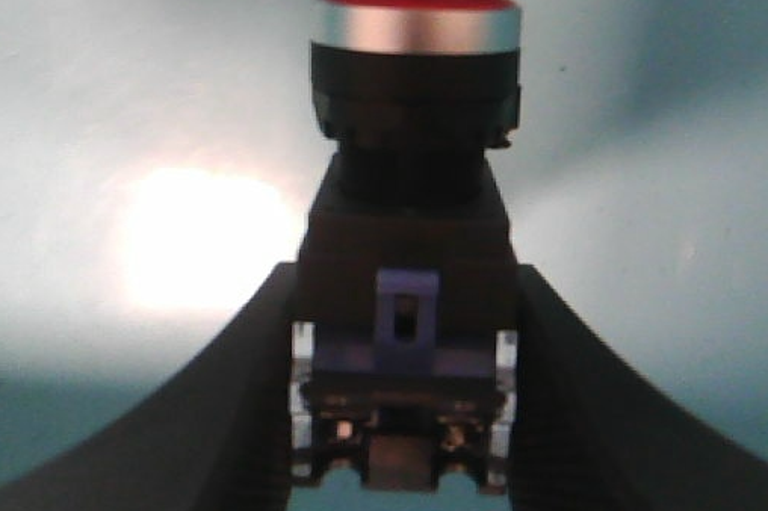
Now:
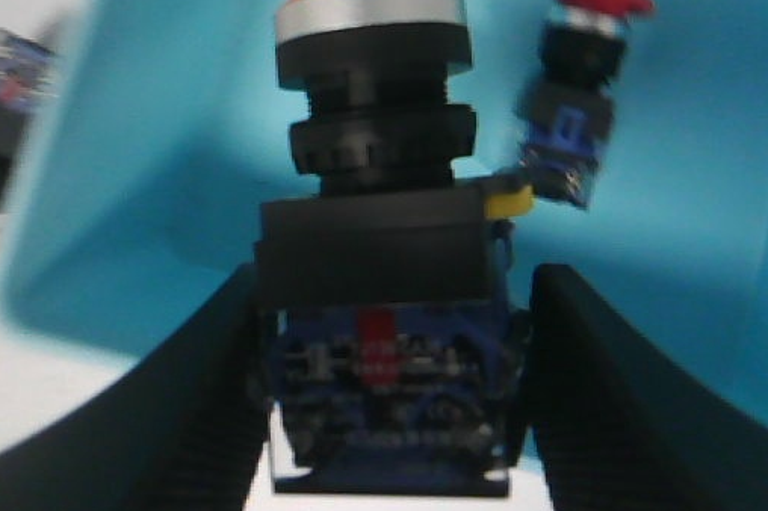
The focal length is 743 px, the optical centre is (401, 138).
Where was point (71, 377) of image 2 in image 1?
out of view
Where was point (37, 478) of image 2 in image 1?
on the gripper
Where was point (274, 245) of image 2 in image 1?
on the gripper
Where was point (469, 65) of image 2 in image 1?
moved
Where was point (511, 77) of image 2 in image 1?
hidden
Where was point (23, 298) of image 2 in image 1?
out of view
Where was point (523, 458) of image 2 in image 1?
on the gripper
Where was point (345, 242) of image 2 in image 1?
moved
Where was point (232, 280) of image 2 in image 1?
on the gripper
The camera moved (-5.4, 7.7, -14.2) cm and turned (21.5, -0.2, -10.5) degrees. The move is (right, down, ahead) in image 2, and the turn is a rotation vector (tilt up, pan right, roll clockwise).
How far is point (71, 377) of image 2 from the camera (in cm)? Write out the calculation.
Match in image 1: out of view, so can't triangulate
Estimated depth ≈ 28.2 cm
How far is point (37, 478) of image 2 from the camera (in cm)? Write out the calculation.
Match in image 1: it moves with the camera, so can't triangulate
Estimated depth ≈ 6.1 cm
